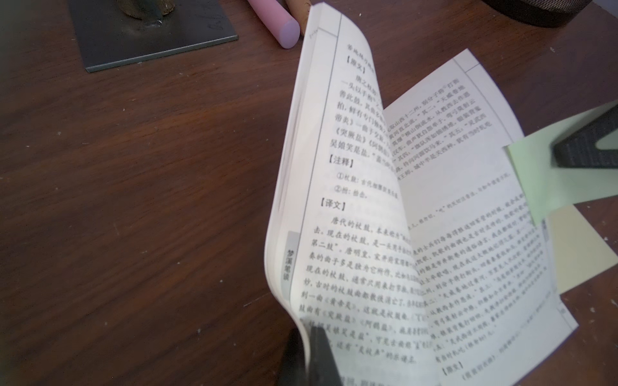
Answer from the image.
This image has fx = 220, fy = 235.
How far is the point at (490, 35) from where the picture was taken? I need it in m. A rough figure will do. about 0.29 m
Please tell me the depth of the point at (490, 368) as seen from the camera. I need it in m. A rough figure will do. about 0.13 m
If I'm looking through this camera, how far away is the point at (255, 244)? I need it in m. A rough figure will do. about 0.15 m
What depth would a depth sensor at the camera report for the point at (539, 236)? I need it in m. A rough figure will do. about 0.16 m
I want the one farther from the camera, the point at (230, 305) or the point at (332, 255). the point at (230, 305)
